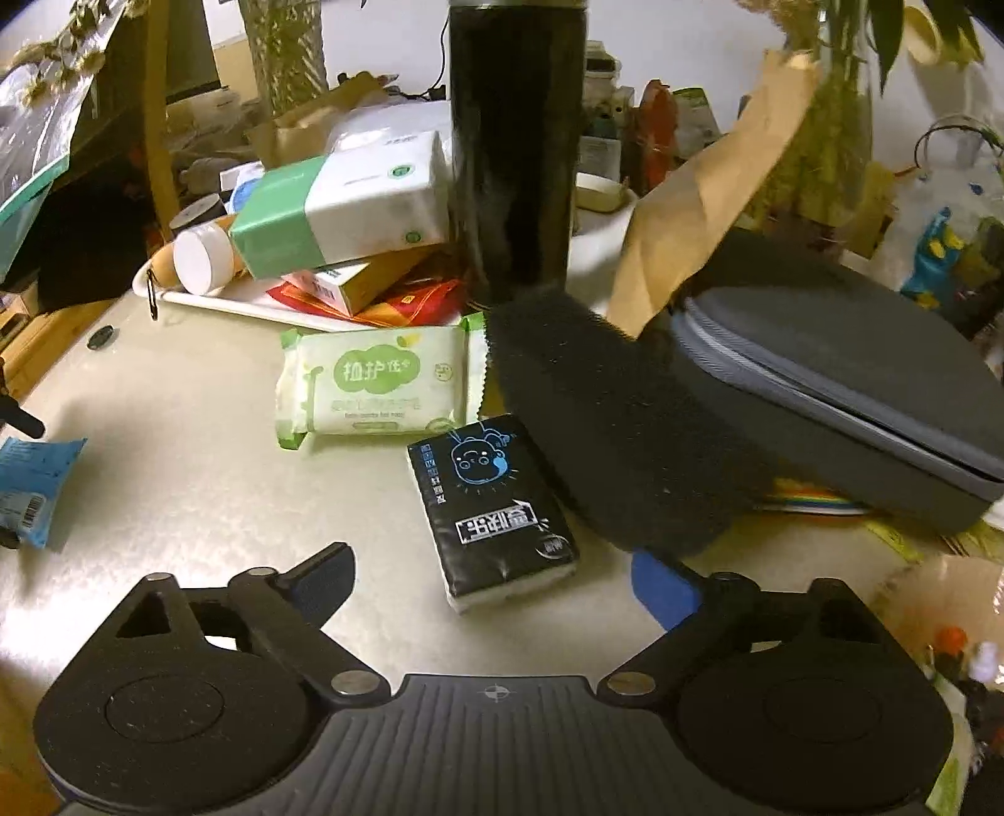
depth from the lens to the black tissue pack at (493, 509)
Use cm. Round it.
18 cm.
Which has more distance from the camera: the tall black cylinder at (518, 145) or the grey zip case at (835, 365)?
The tall black cylinder.
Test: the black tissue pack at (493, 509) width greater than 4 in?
No
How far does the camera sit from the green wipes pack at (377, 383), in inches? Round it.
Close to 9 in.
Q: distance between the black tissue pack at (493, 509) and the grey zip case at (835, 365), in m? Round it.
I'd say 0.15 m.
